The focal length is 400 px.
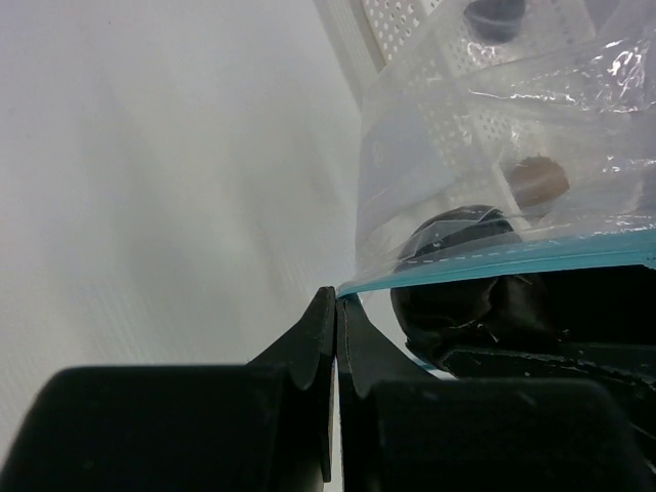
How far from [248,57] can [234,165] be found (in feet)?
0.302

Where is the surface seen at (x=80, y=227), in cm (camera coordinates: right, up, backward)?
(-15.6, 1.2, -24.4)

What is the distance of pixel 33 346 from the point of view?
0.224 m

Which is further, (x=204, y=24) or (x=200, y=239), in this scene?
(x=204, y=24)

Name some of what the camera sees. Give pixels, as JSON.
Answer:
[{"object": "basket", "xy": [410, 32]}]

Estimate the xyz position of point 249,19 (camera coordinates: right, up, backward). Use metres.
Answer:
(-0.068, 0.184, -0.322)

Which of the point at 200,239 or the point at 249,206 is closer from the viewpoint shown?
the point at 200,239

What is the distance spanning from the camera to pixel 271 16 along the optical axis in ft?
1.090

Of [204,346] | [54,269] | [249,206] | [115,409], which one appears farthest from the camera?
[249,206]

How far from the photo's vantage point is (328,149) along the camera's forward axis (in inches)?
13.35

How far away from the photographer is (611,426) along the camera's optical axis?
0.031 meters

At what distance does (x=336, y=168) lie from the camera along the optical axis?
1.113 feet

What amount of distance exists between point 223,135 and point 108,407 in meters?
0.288

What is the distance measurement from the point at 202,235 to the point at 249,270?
0.041 m

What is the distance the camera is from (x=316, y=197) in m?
0.326

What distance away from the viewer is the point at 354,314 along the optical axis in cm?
11.4

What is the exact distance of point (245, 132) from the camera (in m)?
0.305

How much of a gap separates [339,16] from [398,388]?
0.402 metres
